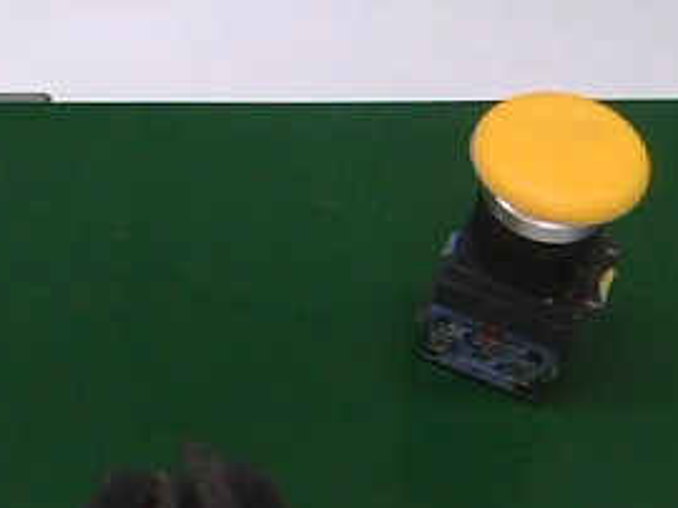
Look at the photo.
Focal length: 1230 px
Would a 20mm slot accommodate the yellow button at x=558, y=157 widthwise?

no

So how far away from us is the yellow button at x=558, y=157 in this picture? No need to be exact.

27cm

